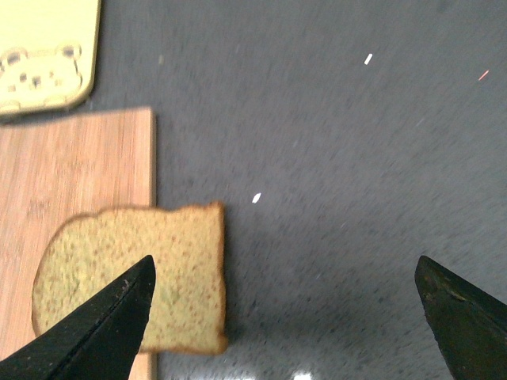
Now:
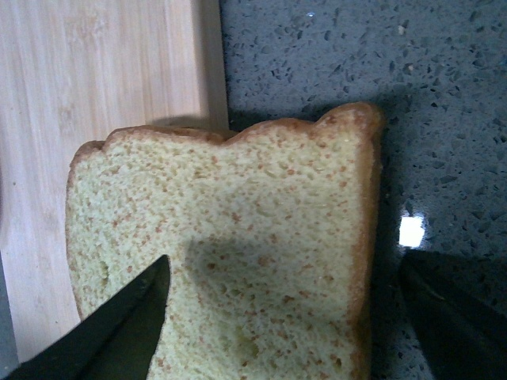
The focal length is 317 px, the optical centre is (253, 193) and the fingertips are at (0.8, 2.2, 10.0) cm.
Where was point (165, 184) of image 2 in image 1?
[137, 229]
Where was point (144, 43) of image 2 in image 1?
[118, 176]
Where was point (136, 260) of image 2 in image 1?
[109, 269]
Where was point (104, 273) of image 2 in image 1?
[77, 283]
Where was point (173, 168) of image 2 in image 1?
[142, 222]
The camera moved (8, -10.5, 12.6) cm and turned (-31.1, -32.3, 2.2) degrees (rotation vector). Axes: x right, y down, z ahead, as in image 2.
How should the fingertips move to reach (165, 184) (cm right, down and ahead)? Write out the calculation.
Same point in image 1: (137, 229)
Lens distortion: small
With the camera's turn undone = (137, 229) rotated by (31.1, 32.3, -2.2) degrees = (322, 46)
Parallax in x = 322 - 165 = 157 px
Pixels from centre = 322 - 253 = 69 px
Depth = (focal length * move right - pixels from centre * move ahead) / parallax = (317 * 8 - 69 * 12.6) / 157 = (2536 - 869.4) / 157 = 1666.6 / 157 = 10.6 cm
Right of the camera = (x - centre x) * depth / focal length = (165 - 253) * 10.6 / 317 = -2.9 cm
Down from the camera = (y - centre y) * depth / focal length = (184 - 193) * 10.6 / 317 = -0.3 cm
Offset = (right, down, depth) - fingertips = (-2.9, -0.3, 10.6) - (0.8, 2.2, 10.0) = (-3.7, -2.5, 0.6) cm
Between the fingers? no
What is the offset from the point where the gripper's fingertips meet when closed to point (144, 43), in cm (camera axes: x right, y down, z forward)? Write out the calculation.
Same point in image 1: (118, 176)
Lens distortion: small
With the camera's turn undone = (118, 176) rotated by (31.1, 32.3, -2.2) degrees = (298, -15)
Parallax in x = 298 - 144 = 154 px
Pixels from centre = 298 - 253 = 45 px
Depth = (focal length * move right - pixels from centre * move ahead) / parallax = (317 * 8 - 45 * 12.6) / 154 = (2536 - 567) / 154 = 1969 / 154 = 12.8 cm
Right of the camera: about -4.5 cm
Down from the camera: about -6.2 cm
Offset = (right, down, depth) - fingertips = (-4.5, -6.2, 12.8) - (0.8, 2.2, 10.0) = (-5.3, -8.4, 2.8) cm
Between the fingers? no
